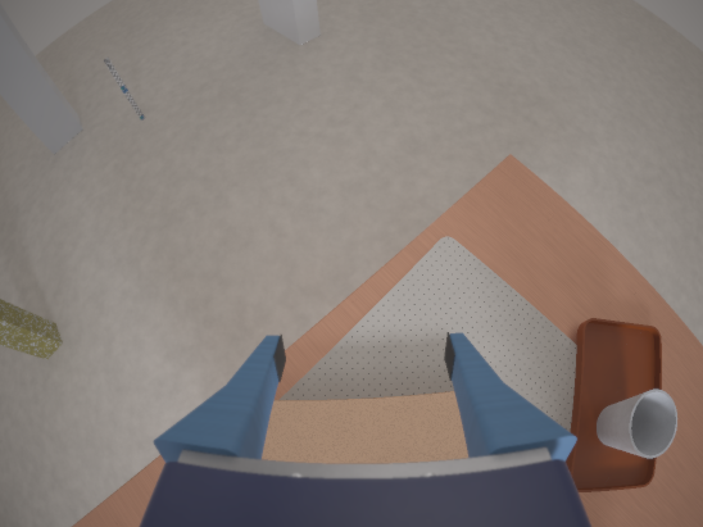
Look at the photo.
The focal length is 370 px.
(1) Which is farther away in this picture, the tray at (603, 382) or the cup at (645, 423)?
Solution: the tray
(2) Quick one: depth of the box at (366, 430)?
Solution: 35.0 cm
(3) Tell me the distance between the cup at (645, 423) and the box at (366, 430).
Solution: 33.1 cm
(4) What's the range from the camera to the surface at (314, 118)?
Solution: 173.2 cm
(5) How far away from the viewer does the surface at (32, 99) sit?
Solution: 145.5 cm
